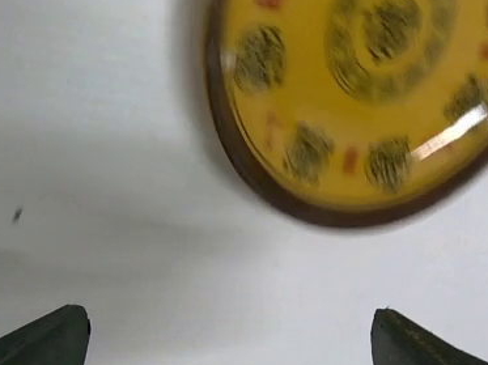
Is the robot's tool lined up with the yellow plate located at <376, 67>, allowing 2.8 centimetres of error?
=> no
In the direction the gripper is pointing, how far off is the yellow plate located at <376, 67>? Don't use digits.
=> ten centimetres
